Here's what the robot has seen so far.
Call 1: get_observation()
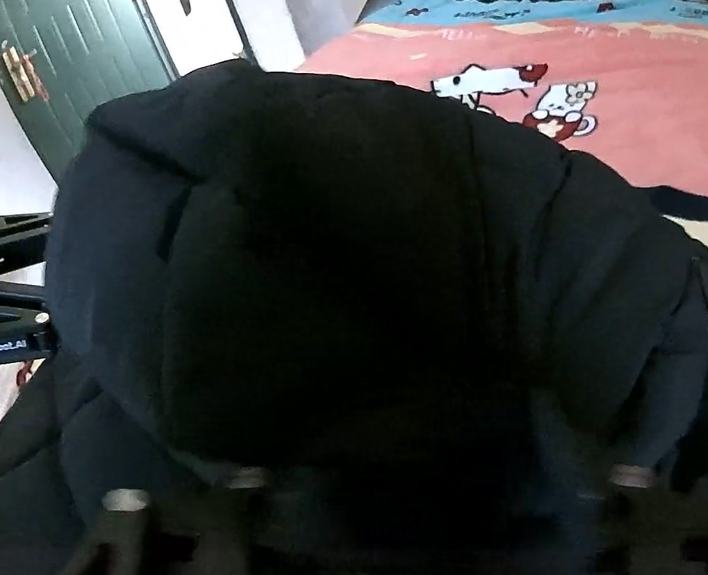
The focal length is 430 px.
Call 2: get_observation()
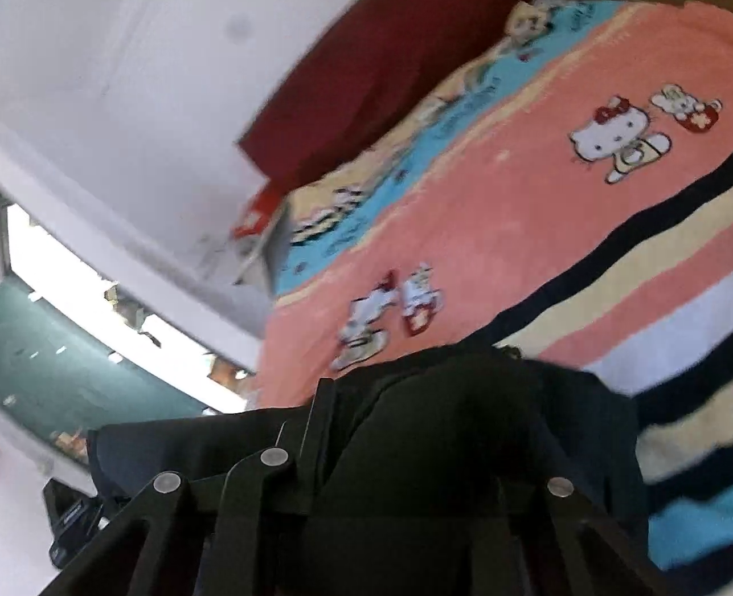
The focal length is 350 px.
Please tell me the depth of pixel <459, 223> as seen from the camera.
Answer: 59.3 cm
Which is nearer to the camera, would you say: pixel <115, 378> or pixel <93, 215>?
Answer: pixel <93, 215>
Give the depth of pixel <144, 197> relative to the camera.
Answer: 134.1 cm
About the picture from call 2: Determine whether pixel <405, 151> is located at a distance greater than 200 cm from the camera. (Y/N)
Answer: N
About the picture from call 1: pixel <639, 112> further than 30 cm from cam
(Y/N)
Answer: Y
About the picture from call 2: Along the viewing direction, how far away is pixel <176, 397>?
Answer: 200.0 cm
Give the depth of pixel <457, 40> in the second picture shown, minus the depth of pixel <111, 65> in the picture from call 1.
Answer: -58.0 cm
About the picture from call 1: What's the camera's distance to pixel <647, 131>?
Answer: 34.2 cm
